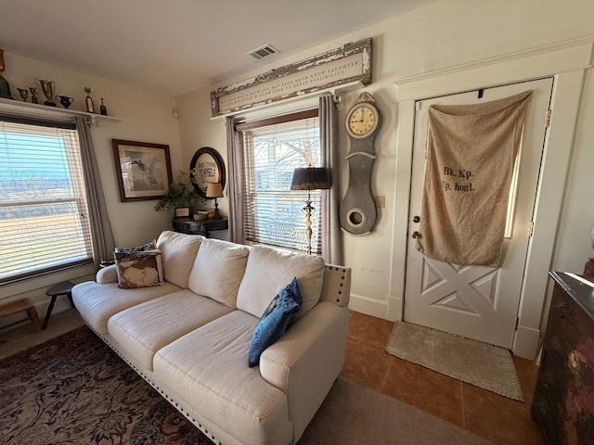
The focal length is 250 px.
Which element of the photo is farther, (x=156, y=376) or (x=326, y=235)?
(x=326, y=235)

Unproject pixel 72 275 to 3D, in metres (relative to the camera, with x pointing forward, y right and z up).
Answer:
(2.91, -2.66, -0.63)

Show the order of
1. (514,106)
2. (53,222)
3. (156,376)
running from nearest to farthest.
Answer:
(156,376) < (514,106) < (53,222)

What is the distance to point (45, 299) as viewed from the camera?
8.93ft

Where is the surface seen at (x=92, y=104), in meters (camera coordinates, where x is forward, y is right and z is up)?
(2.88, -2.40, 1.39)

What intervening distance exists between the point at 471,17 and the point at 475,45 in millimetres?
197

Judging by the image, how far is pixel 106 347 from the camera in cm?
212

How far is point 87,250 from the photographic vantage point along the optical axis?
9.96 feet

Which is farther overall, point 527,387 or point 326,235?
point 326,235

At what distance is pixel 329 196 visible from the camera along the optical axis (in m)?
2.48

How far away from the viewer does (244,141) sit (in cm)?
318

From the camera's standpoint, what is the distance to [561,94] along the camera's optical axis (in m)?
1.57

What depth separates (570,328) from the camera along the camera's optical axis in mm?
1080

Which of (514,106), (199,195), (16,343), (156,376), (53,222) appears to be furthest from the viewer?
(199,195)

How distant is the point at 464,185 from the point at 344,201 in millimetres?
1001

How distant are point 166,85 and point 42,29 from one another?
1337 millimetres

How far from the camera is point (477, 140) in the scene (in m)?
1.84

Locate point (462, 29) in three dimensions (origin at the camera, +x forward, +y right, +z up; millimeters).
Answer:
(1810, 1223, 1428)

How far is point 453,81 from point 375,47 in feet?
2.42

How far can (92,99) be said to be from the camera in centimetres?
293

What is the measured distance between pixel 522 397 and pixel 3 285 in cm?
450

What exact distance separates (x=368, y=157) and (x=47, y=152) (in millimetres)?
3405

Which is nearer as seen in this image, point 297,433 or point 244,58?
point 297,433
